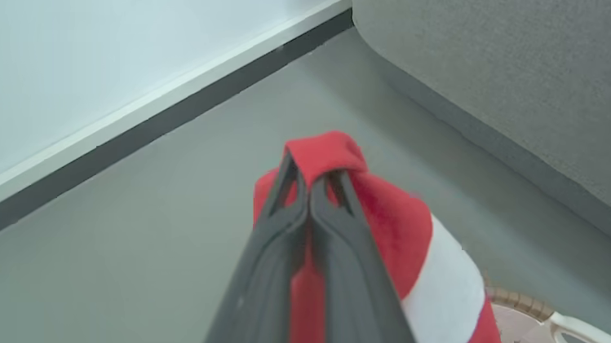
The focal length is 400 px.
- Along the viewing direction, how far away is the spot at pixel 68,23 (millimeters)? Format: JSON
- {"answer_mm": 382}
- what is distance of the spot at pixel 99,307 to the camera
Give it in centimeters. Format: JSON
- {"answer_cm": 41.4}
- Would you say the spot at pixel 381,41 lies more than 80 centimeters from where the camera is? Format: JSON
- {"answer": false}
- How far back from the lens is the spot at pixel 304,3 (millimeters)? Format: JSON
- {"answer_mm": 565}
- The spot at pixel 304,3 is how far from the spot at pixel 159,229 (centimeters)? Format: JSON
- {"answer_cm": 37.2}
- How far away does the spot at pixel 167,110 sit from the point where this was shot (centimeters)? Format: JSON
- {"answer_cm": 52.1}
